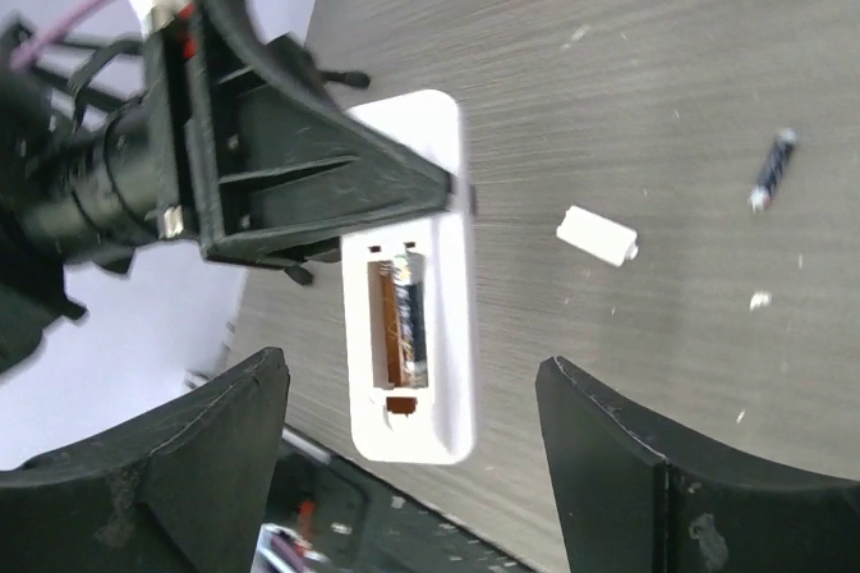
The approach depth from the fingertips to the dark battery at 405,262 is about 0.049m.
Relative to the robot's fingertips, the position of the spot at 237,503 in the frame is lower.
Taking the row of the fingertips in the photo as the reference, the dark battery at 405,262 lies above it.
